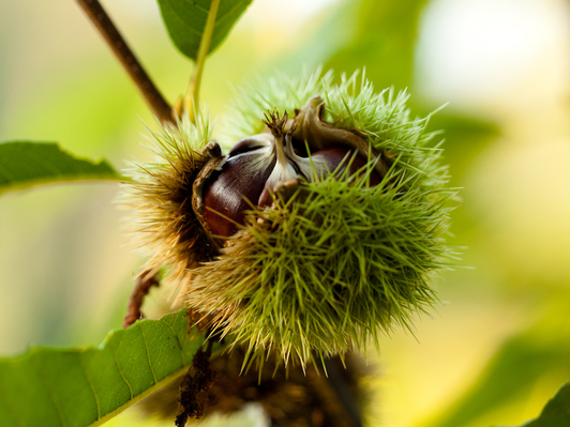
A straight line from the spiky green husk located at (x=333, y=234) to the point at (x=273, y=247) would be 1.2 cm long.
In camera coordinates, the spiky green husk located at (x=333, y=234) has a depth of 13.9 cm.
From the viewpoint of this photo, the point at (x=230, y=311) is 14.7 cm away.
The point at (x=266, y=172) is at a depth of 14.8 cm.
